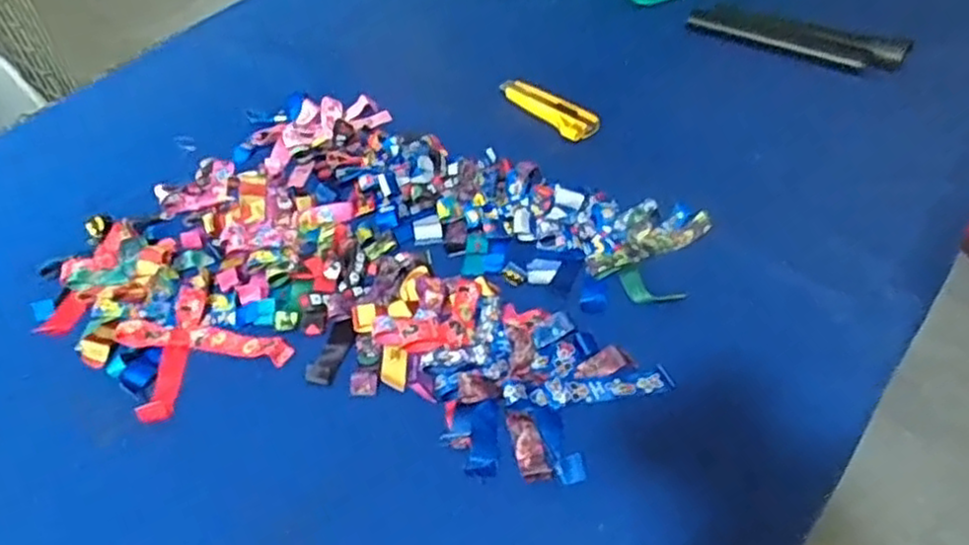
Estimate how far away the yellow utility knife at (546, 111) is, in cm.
79.0
